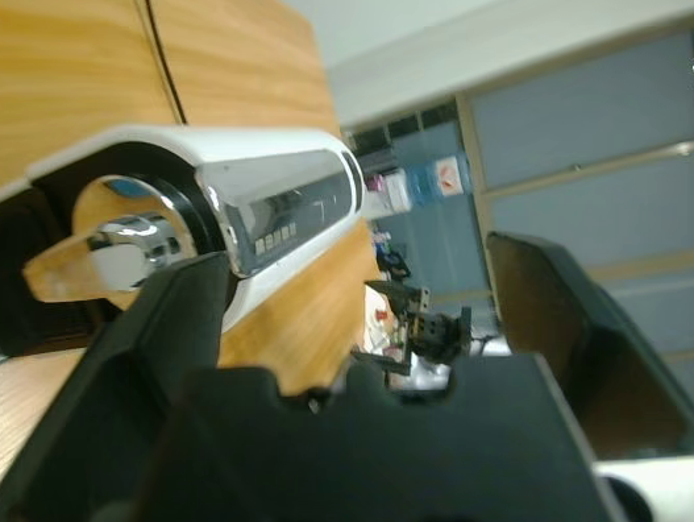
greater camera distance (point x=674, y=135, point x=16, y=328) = point x=674, y=135
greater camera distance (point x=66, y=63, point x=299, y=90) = point x=299, y=90
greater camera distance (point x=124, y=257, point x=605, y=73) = point x=605, y=73
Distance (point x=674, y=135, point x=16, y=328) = 2.616 m
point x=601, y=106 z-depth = 2.034 m
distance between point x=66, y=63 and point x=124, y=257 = 0.298 m
